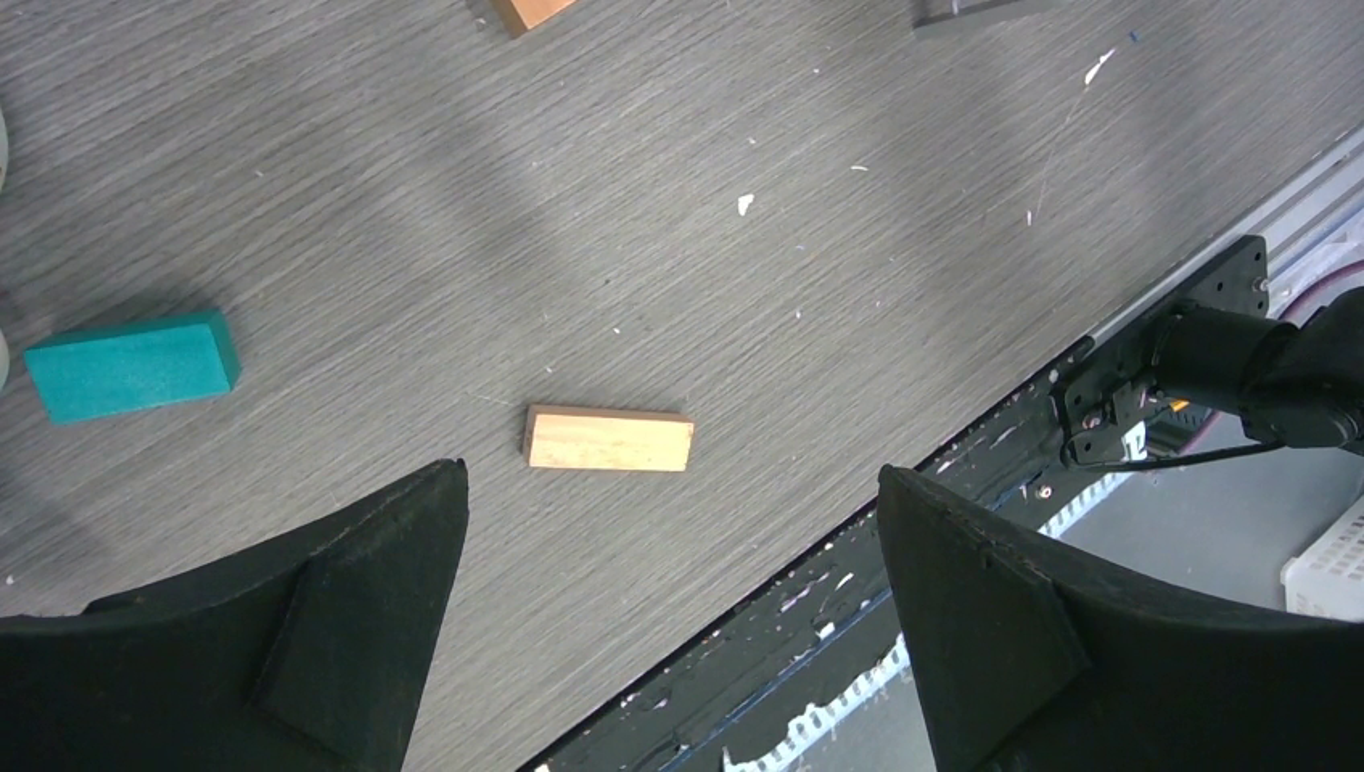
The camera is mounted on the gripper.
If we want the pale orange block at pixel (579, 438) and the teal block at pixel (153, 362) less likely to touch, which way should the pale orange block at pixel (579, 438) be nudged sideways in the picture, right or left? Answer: Right
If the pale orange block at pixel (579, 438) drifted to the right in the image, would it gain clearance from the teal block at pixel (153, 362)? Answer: Yes
